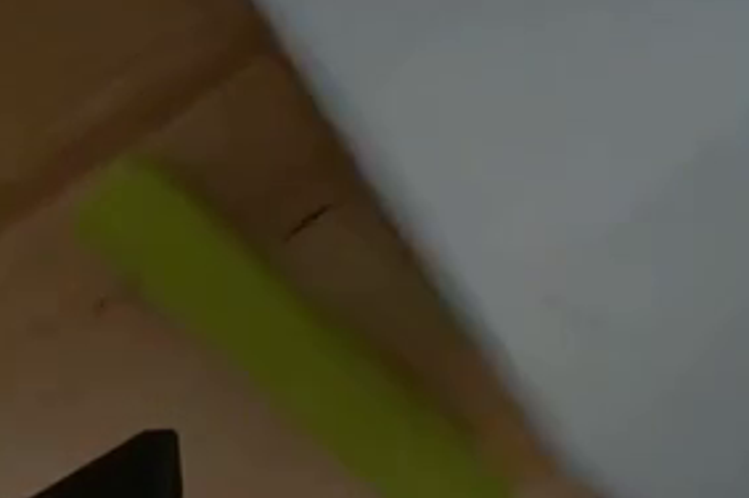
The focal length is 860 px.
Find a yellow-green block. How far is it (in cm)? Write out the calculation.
Pixel: (162, 239)
Endpoints: (265, 388), (324, 321)
Apparent span = √((324 - 265)² + (388 - 321)²) = 89 px
True span ≈ 1.5 cm
Depth = focal length × true span / apparent span = 860 × 1.5 / 89 = 14.5 cm
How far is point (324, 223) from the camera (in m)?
0.145
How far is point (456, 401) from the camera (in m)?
0.150
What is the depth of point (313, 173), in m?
0.144
